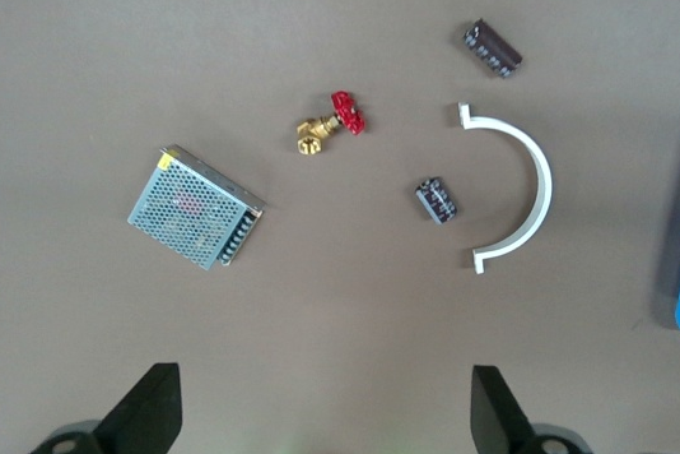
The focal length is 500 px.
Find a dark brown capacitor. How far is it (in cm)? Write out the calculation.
Position in the image: (492, 47)
Edges: (469, 28), (514, 70)
Size in the image = sqrt((514 - 469)**2 + (70 - 28)**2) = 62 px
Actual size ~ 6.4 cm
Depth = focal length * actual size / size in the image = 500 * 6.4 / 62 = 51.6 cm
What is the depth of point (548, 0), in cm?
51.6
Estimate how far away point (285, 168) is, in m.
0.583
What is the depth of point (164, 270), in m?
0.630
